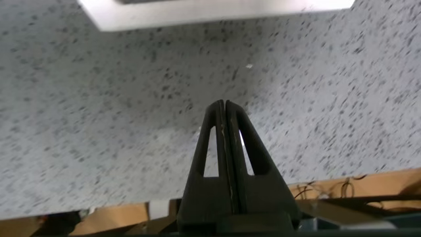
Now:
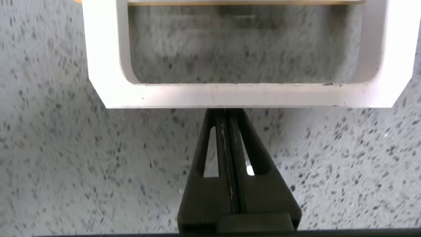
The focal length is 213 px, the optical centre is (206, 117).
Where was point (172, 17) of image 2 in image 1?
out of view
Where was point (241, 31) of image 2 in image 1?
out of view
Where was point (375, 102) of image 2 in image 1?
out of view
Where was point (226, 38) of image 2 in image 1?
out of view
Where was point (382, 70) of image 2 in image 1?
out of view
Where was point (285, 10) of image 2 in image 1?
out of view
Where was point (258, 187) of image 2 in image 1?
on the gripper
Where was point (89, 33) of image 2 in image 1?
out of view
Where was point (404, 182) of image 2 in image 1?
out of view
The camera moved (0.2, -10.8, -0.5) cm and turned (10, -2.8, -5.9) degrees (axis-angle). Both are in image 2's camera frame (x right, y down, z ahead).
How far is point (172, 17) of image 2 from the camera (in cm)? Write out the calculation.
Match in image 1: out of view, so can't triangulate
Depth ≈ 13.1 cm
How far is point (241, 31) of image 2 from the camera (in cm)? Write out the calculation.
Match in image 1: out of view, so can't triangulate
Depth ≈ 13.1 cm
